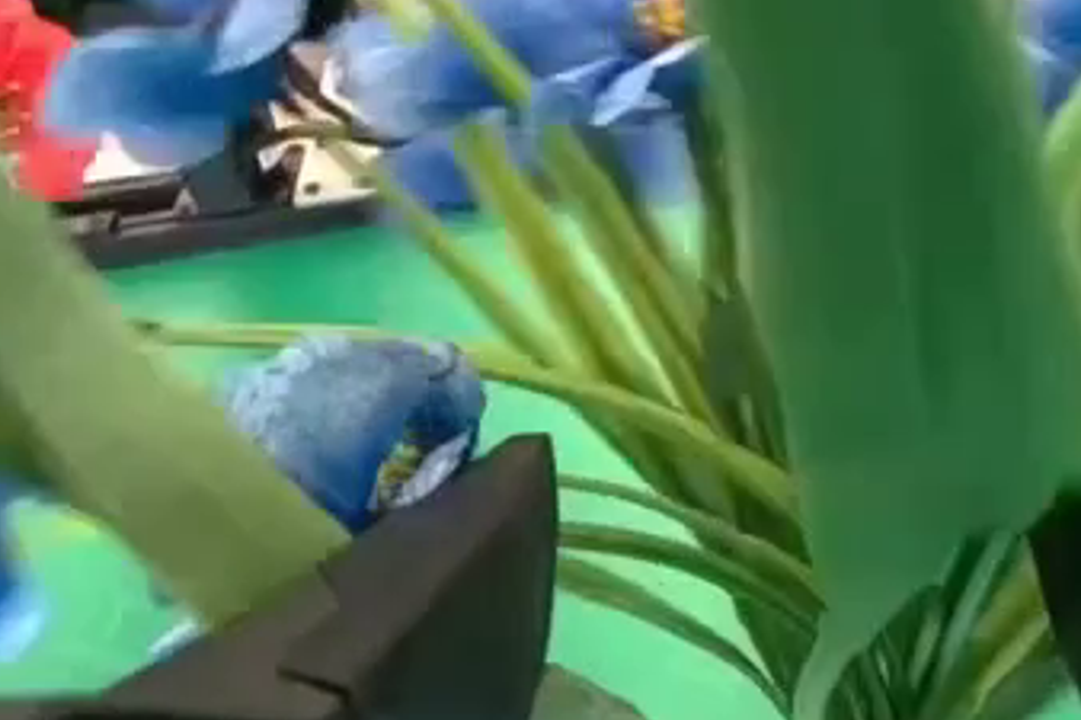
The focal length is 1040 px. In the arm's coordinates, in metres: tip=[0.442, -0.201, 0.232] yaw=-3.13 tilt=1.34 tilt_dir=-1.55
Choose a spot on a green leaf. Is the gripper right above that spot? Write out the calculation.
Green leaf: pixel (893, 222)
Going straight down, the gripper lands at: (778, 486)
Gap right in the image ≈ 0.009 m
Gap up in the image ≈ -0.009 m (as if seen from straight overhead; perspective puts the point's pixel above the landing spot)
Image right, in the arm's axes = (cos(yaw), sin(yaw)) = (cos(-3.13), sin(-3.13)) = (-1.000, -0.012)
Image up, in the arm's axes = (-sin(yaw), cos(yaw)) = (0.012, -1.000)
Move = gap right * image right + gap up * image up = 0.009 * (-1.000, -0.012) + (-0.009) * (0.012, -1.000) = (-0.009, 0.009) m
Target = tip + move = (0.442, -0.201) + (-0.009, 0.009) = (0.433, -0.192) m
Length of the move = sqrt((-0.009)^2 + 0.009^2) = 0.013 m
Lined up (within 0.02 m)? 0.013 < 0.02, so yes
